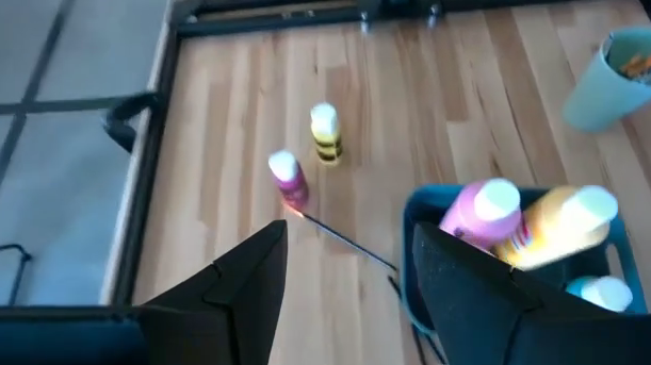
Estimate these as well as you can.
the spot at pixel (167, 269) depth (from camera): 42.6 cm
front-most of the spot at pixel (209, 126), the spot at pixel (118, 25): The spot at pixel (209, 126)
distance from camera to the spot at pixel (158, 150): 49.5 cm
lens-to-spot at pixel (475, 100) distance: 48.4 cm
nearer item, the spot at pixel (449, 276) vs the spot at pixel (516, 9): The spot at pixel (449, 276)
real distance the spot at pixel (158, 150) to the spot at pixel (475, 100): 45.8 cm
